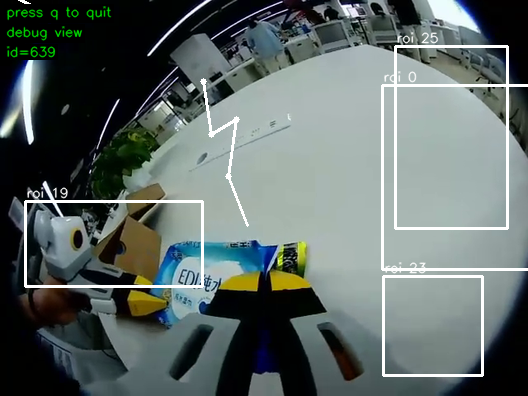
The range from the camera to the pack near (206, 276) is 140 mm.
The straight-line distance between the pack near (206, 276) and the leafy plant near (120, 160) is 684 mm.
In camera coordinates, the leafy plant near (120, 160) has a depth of 513 mm.
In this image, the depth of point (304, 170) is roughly 223 mm.
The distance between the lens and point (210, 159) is 404 mm.
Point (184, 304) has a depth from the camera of 132 mm.
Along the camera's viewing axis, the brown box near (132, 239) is 246 mm out.
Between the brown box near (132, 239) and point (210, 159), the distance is 259 mm.
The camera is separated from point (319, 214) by 177 mm.
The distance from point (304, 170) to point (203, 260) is 163 mm.
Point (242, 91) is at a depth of 721 mm.
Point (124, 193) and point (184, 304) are 1493 mm apart.
